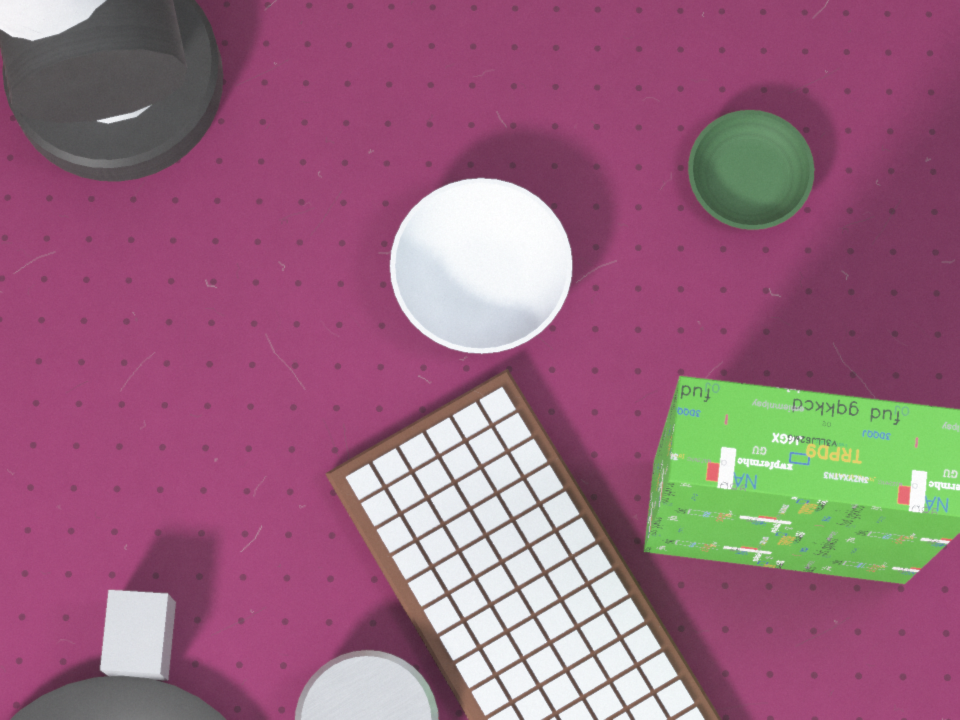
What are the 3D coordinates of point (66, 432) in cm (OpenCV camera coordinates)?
(-25.7, 4.5, 149.8)

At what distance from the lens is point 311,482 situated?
1489 mm

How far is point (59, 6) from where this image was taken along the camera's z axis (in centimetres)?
133.5

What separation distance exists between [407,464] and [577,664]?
16.0 cm

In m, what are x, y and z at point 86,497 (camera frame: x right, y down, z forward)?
(-0.243, 0.085, 1.488)

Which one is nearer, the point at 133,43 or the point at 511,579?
the point at 133,43

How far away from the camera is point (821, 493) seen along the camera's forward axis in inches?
49.46

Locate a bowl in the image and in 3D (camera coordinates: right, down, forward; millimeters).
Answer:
(751, 169), at (173, -121, 1531)

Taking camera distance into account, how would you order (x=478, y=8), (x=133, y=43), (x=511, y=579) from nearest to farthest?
(x=133, y=43) → (x=511, y=579) → (x=478, y=8)

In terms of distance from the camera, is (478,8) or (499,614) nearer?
(499,614)

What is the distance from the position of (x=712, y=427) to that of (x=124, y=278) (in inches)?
17.32

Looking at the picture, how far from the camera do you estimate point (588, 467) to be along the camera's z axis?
4.887 feet

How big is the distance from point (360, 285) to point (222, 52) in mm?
182

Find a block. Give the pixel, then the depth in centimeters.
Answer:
[138, 634], 143.1 centimeters

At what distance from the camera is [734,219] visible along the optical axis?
1515mm

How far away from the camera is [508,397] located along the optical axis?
4.876 ft

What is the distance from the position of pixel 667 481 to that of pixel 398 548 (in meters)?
0.251

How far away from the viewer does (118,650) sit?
1429 mm

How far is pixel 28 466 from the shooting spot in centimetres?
149.3
